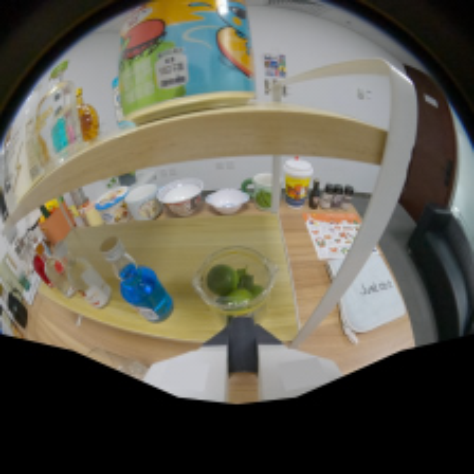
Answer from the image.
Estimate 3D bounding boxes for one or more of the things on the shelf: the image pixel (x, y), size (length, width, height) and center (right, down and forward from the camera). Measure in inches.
- blue bottle: [140, 286]; [1.4, 1.0, 3.9]; [-3.2, 1.8, 5.6] in

